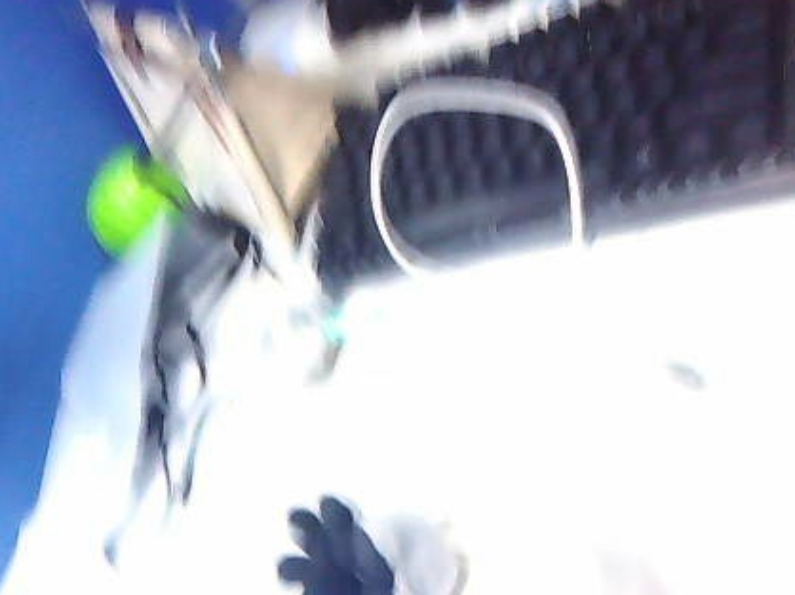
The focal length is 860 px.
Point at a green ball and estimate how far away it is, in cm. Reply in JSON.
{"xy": [132, 192], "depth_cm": 66.3}
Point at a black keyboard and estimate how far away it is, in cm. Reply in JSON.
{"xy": [727, 88], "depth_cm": 39.3}
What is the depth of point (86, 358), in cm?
65.7
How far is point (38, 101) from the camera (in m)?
0.675
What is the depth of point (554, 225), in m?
0.453
